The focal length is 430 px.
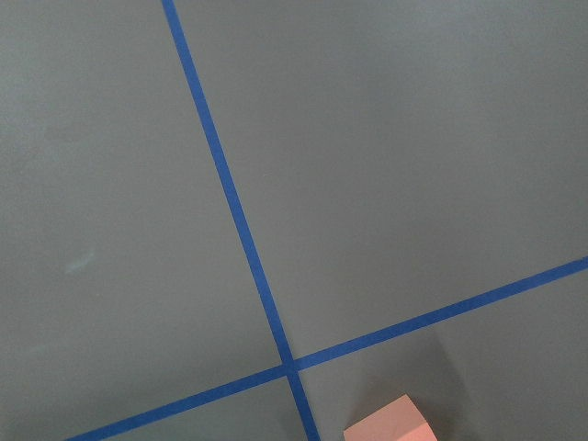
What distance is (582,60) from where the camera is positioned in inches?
15.09

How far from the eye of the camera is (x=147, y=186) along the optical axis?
1.232 ft

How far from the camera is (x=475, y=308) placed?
372mm

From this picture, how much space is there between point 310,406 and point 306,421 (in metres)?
0.01

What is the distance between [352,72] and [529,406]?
13.03 inches

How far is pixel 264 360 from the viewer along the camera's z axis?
36.8cm

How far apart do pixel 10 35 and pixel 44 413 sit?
33.7 centimetres

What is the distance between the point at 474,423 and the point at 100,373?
1.066 ft

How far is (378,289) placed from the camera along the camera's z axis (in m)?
0.37

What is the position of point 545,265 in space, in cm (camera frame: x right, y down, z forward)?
(22.1, 3.8, 37.4)

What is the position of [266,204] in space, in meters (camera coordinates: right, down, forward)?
(-0.024, -0.016, 0.375)

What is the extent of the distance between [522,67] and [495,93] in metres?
0.03

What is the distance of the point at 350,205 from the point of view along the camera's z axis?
0.38 meters

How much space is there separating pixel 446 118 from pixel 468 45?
0.07m

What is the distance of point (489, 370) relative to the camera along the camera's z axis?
0.37 m

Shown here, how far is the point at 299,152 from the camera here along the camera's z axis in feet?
1.24

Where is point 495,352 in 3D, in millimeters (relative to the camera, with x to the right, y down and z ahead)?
(175, 113, 370)

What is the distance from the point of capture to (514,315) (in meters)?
0.37
